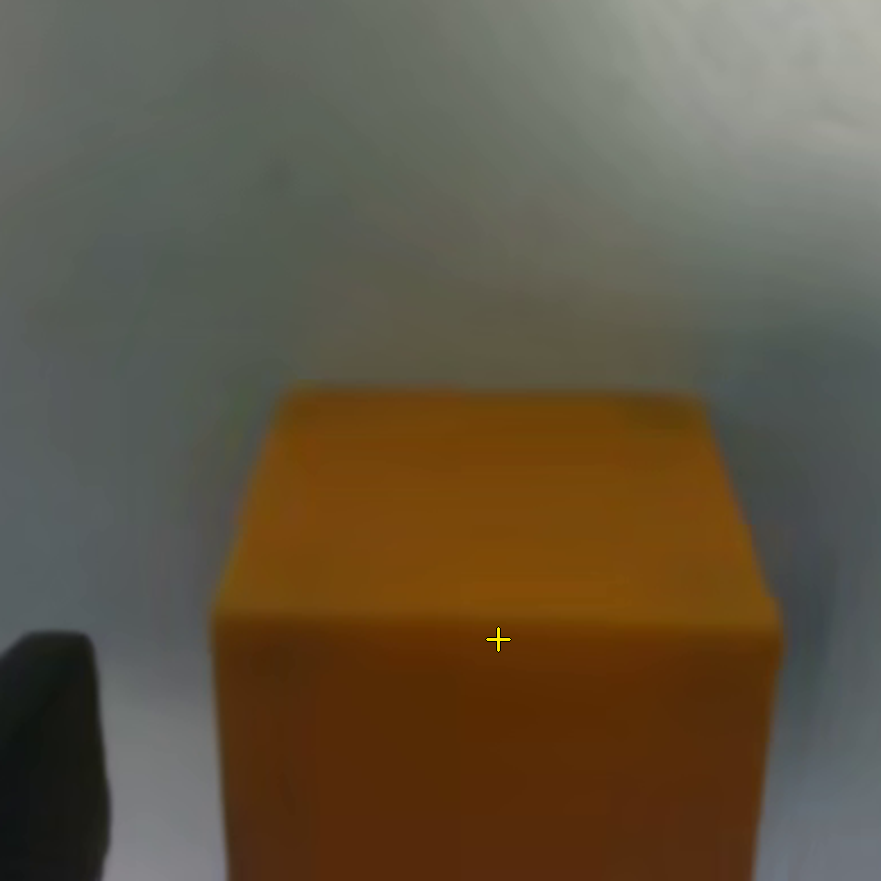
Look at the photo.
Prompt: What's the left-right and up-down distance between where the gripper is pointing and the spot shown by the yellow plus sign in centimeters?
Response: left 0.3 and up 1.4

